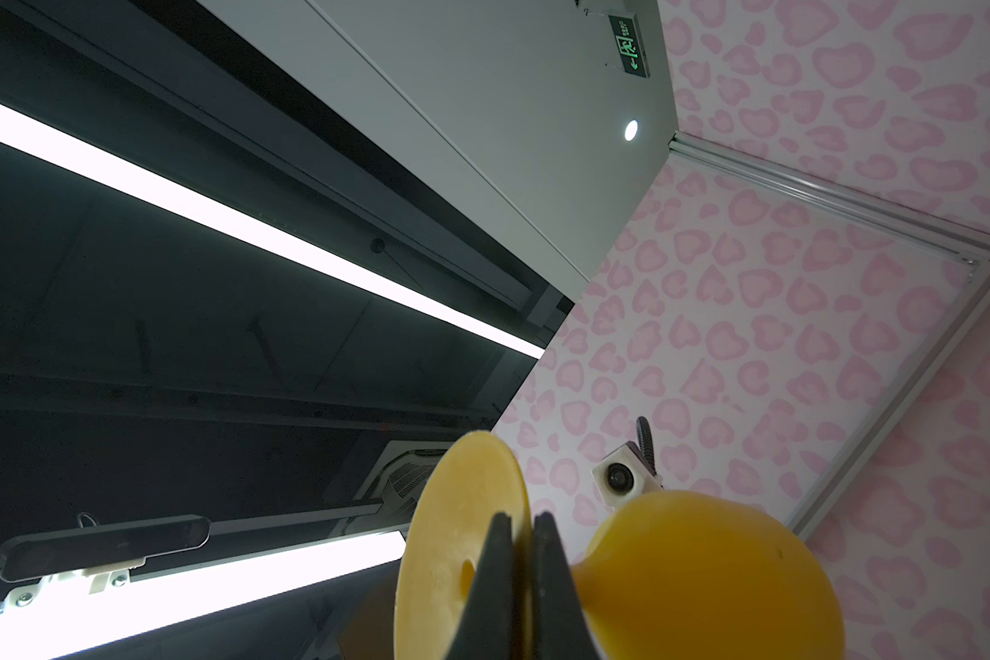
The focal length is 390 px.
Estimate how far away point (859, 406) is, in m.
0.620
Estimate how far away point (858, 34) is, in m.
0.468
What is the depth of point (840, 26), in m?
0.473
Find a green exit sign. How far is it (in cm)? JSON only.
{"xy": [626, 33], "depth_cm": 181.1}
